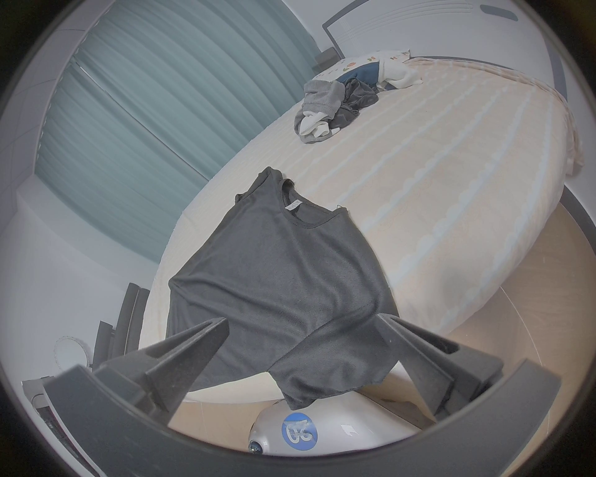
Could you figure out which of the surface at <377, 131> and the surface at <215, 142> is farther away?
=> The surface at <215, 142>
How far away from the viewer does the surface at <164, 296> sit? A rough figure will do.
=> About 553 millimetres
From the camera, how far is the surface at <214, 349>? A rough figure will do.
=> About 71 millimetres
